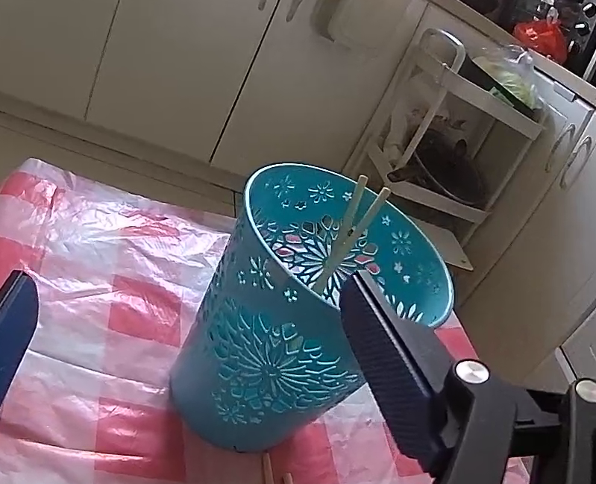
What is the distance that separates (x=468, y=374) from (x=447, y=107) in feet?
4.113

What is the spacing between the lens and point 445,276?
263mm

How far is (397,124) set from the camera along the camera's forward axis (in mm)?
1187

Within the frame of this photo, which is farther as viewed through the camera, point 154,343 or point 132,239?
point 132,239

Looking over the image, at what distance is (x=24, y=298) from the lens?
0.318ft

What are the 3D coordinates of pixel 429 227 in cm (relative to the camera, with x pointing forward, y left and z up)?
(117.6, -34.6, 2.8)

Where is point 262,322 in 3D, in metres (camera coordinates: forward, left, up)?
(0.215, 0.016, -0.038)

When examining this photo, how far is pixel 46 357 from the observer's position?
25.7cm

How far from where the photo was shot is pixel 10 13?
0.889 m

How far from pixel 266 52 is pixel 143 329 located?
935 mm

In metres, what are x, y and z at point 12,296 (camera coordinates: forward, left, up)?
(0.092, 0.065, -0.015)

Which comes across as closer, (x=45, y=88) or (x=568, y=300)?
(x=568, y=300)

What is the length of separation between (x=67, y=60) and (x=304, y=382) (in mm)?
1114

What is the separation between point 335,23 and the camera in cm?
96.6

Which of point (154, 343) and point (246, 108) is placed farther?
point (246, 108)

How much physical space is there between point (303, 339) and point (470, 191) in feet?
3.712

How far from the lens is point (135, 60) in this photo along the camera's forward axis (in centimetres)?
104.2

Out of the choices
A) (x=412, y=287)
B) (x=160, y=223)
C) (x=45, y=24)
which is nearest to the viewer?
(x=412, y=287)

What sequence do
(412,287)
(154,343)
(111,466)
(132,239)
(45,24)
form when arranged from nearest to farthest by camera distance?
(111,466)
(412,287)
(154,343)
(132,239)
(45,24)

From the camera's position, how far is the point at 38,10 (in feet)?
2.968

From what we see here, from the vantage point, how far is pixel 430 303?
0.854 feet

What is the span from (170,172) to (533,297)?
1.054 m

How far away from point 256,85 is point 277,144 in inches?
7.28
